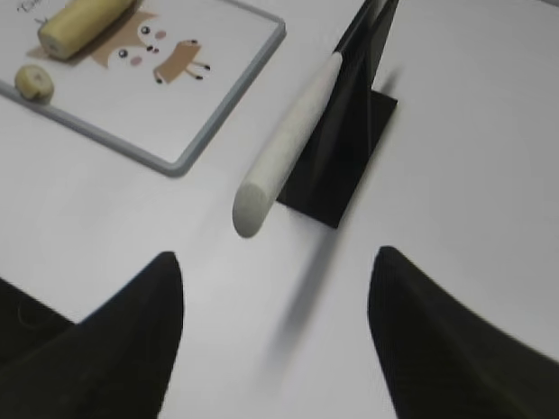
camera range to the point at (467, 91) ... 45cm
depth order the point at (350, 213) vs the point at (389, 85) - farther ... the point at (389, 85)
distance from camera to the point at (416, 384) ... 9cm
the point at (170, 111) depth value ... 42cm
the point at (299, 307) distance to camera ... 34cm
